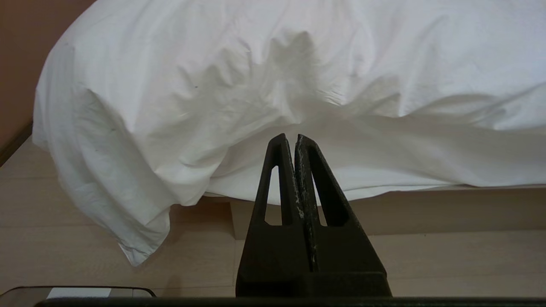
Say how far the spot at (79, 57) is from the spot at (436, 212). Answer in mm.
approximately 857 mm
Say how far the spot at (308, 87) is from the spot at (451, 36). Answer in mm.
approximately 187 mm
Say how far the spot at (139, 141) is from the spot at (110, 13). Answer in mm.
approximately 207 mm
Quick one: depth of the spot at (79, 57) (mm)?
approximately 360 mm
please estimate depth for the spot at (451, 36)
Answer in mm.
approximately 339 mm
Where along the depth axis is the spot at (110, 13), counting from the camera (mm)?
approximately 392 mm
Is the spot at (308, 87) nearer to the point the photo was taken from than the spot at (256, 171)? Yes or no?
yes
